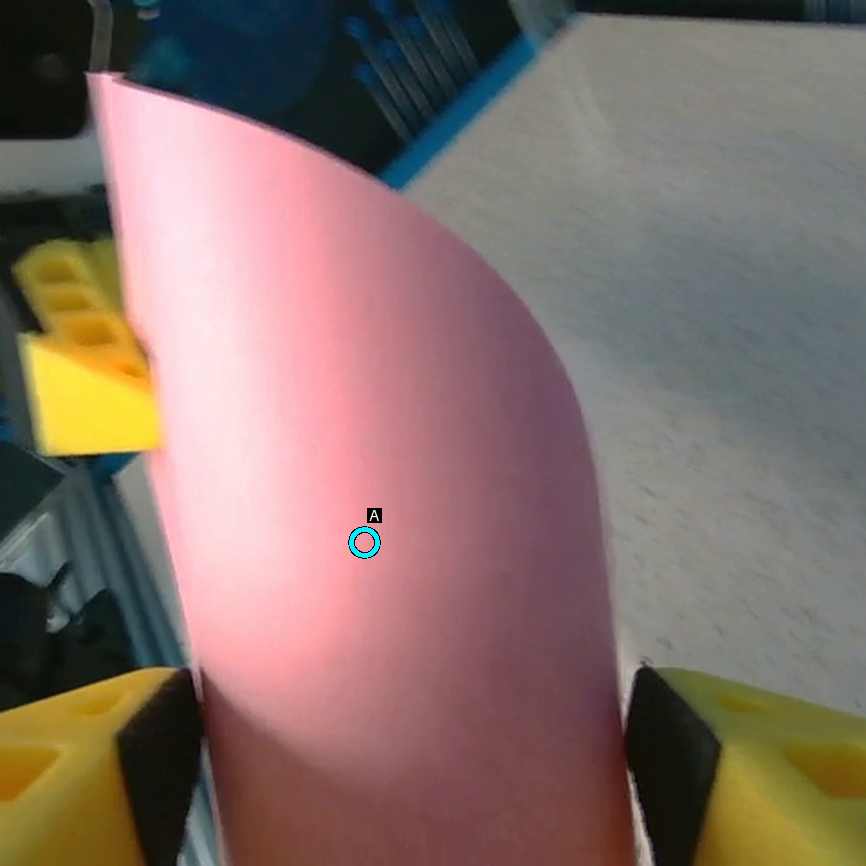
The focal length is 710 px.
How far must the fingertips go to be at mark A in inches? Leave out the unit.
1.1
